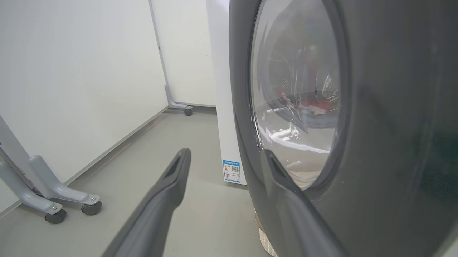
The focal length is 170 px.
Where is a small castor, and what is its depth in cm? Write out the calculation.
Pixel: (89, 210)
Edges: (82, 211), (100, 207)
Apparent size = sqrt((100 - 82)**2 + (211 - 207)**2) = 18 px
Real size ~ 6.4 cm
Depth = focal length * real size / apparent size = 170 * 6.4 / 18 = 60.4 cm
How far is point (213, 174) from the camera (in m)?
0.775
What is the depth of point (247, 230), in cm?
54.9
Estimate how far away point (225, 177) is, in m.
0.681
